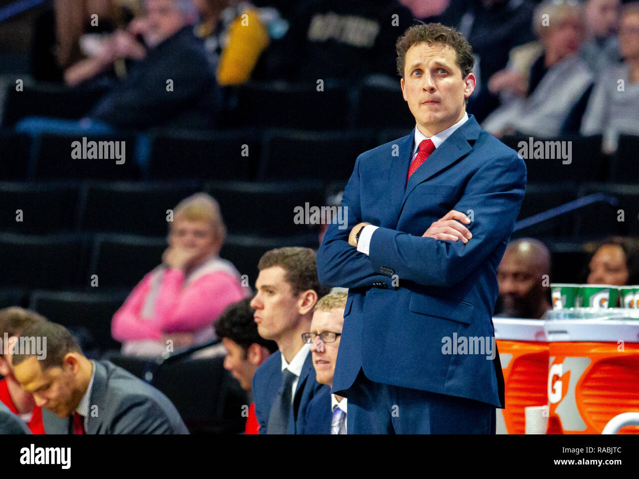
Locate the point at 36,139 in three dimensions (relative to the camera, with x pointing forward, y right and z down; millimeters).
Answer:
(10142, -1469, -519)

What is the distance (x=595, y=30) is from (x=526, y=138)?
1626 mm

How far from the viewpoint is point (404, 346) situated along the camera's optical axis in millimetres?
3644

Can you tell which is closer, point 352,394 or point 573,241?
point 352,394

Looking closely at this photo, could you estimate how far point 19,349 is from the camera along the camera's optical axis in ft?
18.3

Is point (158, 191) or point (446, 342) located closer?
point (446, 342)

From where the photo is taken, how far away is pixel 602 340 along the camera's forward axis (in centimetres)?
425

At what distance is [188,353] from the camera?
713 centimetres

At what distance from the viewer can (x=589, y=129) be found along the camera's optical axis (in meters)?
8.71

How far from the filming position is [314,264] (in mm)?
5336

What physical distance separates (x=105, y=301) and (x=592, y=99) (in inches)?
92.3

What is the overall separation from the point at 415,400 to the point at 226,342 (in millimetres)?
2684

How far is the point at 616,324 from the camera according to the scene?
4183 mm

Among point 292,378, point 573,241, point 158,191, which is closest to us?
point 292,378

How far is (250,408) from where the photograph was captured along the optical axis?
586cm

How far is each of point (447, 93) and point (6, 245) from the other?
5.63 metres

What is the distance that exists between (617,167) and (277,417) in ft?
11.8

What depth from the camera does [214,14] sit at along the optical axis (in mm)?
10344

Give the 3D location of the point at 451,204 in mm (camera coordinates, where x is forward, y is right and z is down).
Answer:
(3861, 260, -70)

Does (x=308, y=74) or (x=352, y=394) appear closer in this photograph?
(x=352, y=394)

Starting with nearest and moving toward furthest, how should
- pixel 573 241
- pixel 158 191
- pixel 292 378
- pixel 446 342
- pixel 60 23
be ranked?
pixel 446 342 < pixel 292 378 < pixel 573 241 < pixel 158 191 < pixel 60 23

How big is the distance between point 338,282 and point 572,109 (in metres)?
4.94

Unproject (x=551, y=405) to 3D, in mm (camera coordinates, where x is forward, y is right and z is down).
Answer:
(4390, 521, 373)
